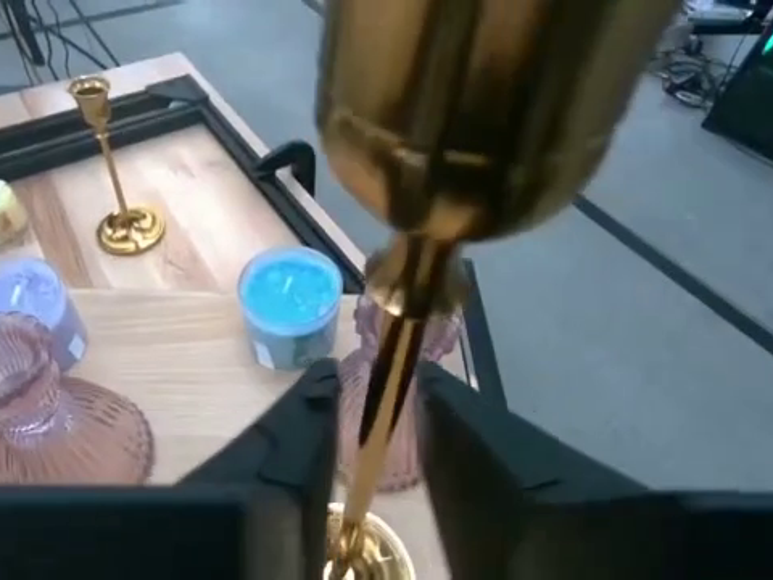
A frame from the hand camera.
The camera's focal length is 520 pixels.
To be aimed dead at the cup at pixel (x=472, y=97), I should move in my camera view up.
